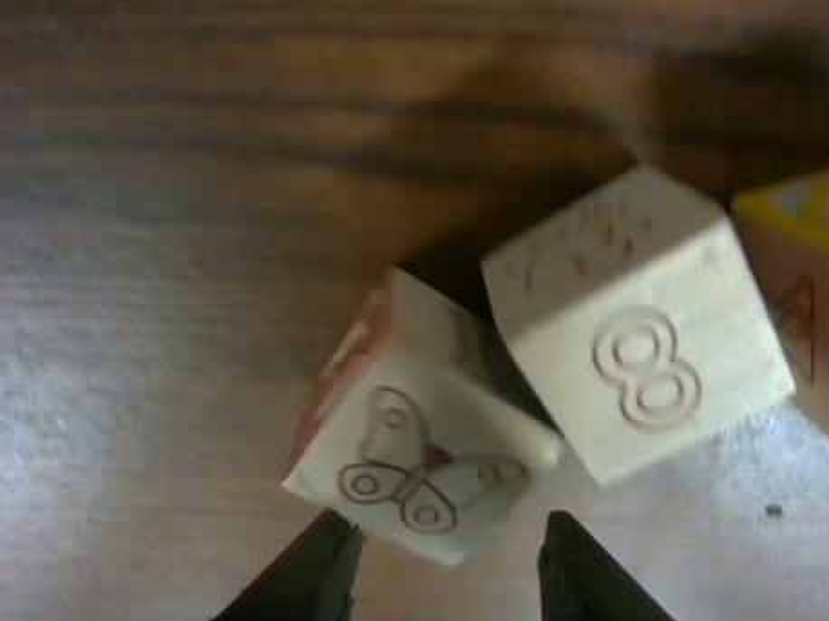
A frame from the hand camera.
<question>What side-to-side motion aligns the claw with the block at 636,326?</question>
<answer>From here, 2.4cm right.</answer>
<question>In the wrist-mounted camera's picture, how far above or below the tool's aim does the block at 636,326 appear?</question>
<answer>Shift 4.0cm up to line up.</answer>
